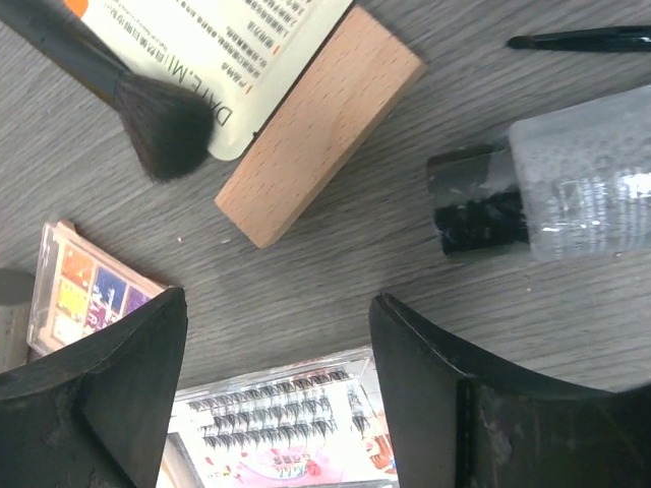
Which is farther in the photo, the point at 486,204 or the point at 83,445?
the point at 486,204

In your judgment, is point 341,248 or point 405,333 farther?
point 341,248

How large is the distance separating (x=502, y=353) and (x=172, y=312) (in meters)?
0.104

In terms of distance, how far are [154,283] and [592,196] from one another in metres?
0.153

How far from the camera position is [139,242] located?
181 millimetres

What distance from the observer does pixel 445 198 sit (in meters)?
0.107

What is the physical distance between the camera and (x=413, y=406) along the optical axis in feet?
0.338

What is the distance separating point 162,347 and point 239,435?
3.61 inches

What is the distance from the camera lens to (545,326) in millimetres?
138

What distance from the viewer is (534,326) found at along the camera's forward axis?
139 millimetres

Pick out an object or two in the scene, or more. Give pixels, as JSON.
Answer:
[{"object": "clear false-lash tray", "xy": [287, 432]}]

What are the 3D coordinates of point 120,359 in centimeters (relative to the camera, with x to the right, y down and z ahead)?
(-4.2, 2.4, 8.6)

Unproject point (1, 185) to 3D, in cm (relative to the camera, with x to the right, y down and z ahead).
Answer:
(-15.9, -2.9, 20.1)

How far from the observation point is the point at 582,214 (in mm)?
97

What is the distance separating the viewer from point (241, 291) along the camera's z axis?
0.558 feet

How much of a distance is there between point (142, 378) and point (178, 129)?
81mm

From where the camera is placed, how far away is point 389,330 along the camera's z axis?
0.126 metres

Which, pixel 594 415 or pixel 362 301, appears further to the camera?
pixel 362 301
